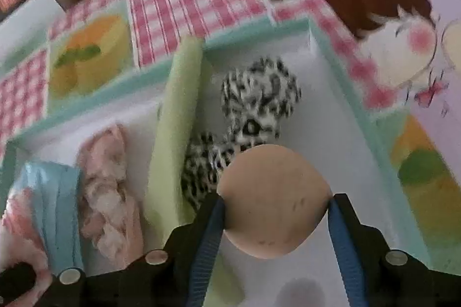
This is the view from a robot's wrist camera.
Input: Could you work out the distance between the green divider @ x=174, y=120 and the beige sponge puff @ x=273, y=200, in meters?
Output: Approx. 0.084 meters
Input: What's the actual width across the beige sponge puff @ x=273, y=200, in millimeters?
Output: Approx. 44 millimeters
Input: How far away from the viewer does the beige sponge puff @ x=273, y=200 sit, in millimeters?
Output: Approx. 113 millimeters
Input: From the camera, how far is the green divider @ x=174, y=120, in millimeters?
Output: Approx. 167 millimeters
